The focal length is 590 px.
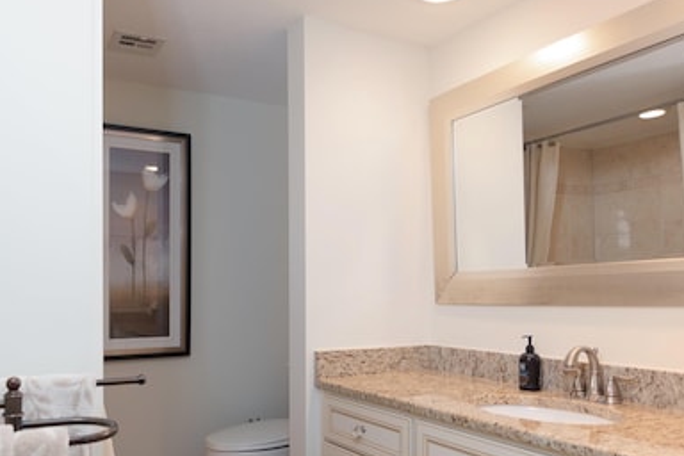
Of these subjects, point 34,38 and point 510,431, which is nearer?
point 34,38

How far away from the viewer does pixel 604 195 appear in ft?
6.71

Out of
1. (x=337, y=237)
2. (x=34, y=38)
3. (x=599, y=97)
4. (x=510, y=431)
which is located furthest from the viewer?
(x=337, y=237)

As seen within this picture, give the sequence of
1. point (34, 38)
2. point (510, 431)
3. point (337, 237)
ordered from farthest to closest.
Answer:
point (337, 237) > point (510, 431) > point (34, 38)

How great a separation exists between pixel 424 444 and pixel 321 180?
107cm

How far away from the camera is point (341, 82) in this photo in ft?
8.18

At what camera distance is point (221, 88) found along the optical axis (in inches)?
128

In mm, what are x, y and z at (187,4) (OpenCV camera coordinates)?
(-605, -876, 2256)

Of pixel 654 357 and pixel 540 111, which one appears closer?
pixel 654 357

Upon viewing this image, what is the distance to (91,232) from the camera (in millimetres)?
1211

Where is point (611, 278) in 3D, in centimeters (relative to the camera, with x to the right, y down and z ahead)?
(86, 16, 199)

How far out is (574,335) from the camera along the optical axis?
2.10m

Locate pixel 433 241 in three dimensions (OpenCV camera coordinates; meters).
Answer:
(0.40, 0.06, 2.68)

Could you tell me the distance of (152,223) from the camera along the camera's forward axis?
122 inches

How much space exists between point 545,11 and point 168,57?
66.3 inches

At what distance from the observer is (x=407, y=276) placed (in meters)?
2.63

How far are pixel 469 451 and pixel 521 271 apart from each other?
31.6 inches

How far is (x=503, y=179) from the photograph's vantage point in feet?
7.87

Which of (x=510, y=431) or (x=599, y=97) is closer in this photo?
(x=510, y=431)

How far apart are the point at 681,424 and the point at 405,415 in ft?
2.50

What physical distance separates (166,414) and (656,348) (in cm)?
234

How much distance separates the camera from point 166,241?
314cm

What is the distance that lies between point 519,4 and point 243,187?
1.80 metres
